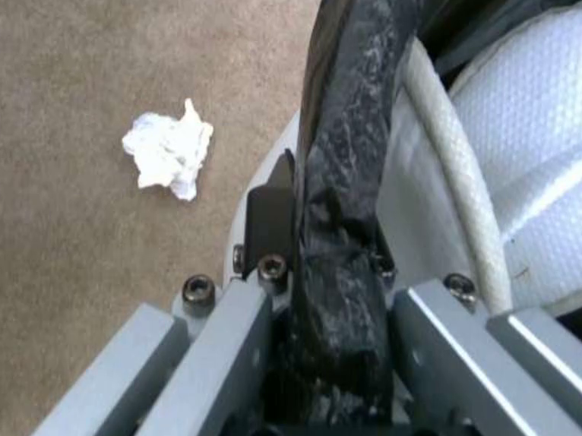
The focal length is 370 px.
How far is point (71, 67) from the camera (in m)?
0.454
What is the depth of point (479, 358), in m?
0.069
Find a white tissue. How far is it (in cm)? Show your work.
Position in the image: (168, 147)
Edge pixels: (127, 133), (206, 154)
Size in pixels = sqrt((206 - 127)^2 + (154 - 133)^2) = 82 px
Real size: about 9.2 cm
Distance = focal length * real size / size in pixels = 370 * 9.2 / 82 = 41.5 cm
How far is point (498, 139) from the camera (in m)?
0.173
